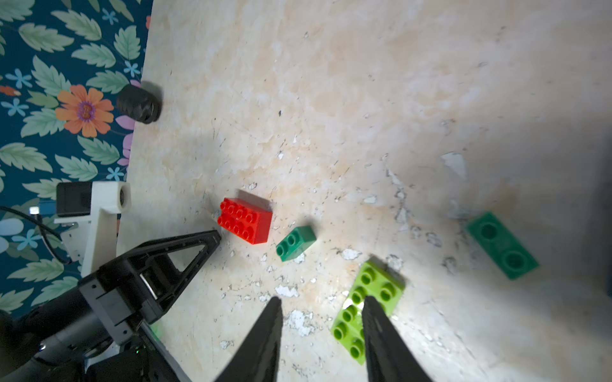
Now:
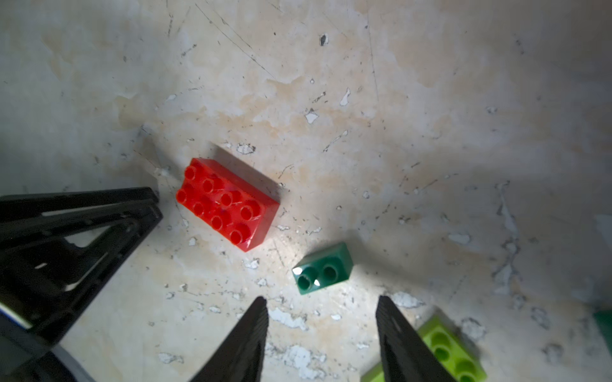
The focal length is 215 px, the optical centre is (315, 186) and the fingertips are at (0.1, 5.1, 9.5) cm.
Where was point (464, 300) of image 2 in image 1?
[384, 242]
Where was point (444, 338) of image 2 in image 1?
[369, 270]
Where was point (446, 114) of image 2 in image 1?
[344, 127]
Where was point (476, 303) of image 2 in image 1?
[391, 242]
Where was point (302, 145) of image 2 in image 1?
[279, 173]
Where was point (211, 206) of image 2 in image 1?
[234, 222]
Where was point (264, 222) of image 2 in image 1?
[262, 224]
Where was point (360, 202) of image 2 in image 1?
[312, 196]
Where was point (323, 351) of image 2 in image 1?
[310, 310]
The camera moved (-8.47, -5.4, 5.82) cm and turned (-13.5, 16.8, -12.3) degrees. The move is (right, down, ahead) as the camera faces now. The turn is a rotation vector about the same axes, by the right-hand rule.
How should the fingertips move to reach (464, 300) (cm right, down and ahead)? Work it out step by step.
Same point in image 1: (384, 242)
Lens distortion: small
Corrected for the turn = (384, 242) rotated by (13.5, -16.8, 12.3) degrees = (311, 195)
Disparity in x = 311 - 464 = -153 px
Pixels from centre = 311 - 315 = -4 px
Depth = (focal length * move right - pixels from centre * move ahead) / disparity = (215 * (-8.47) - (-4) * 5.82) / (-153) = (-1821.05 - (-23.28)) / (-153) = -1797.77 / (-153) = 11.8 cm
Right of the camera ≈ 8.2 cm
Down from the camera ≈ 5.9 cm
From the fingertips = (right, down, depth) - fingertips = (8.2, 5.9, 11.8) - (0.1, 5.1, 9.5) = (8.1, 0.8, 2.3) cm
Is that point where the fingertips would close? no
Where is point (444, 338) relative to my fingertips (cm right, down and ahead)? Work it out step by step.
Same point in image 1: (369, 270)
Lens distortion: small
Corrected for the turn = (369, 270) rotated by (13.5, -16.8, 12.3) degrees = (291, 217)
Disparity in x = 291 - 444 = -153 px
Pixels from centre = 291 - 315 = -24 px
Depth = (focal length * move right - pixels from centre * move ahead) / disparity = (215 * (-8.47) - (-24) * 5.82) / (-153) = (-1821.05 - (-139.68)) / (-153) = -1681.37 / (-153) = 11.0 cm
Right of the camera ≈ 6.6 cm
Down from the camera ≈ 7.3 cm
From the fingertips = (right, down, depth) - fingertips = (6.6, 7.3, 11.0) - (0.1, 5.1, 9.5) = (6.5, 2.2, 1.5) cm
Is that point where the fingertips would close? no
